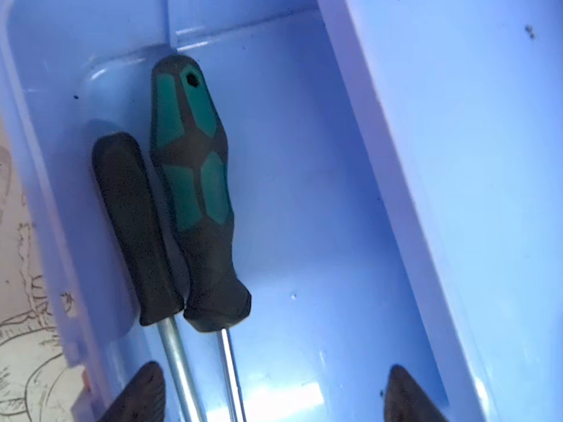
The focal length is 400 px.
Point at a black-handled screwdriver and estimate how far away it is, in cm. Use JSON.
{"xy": [116, 153], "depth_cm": 16.1}
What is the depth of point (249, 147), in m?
0.19
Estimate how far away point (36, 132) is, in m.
0.11
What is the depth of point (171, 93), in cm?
15.9
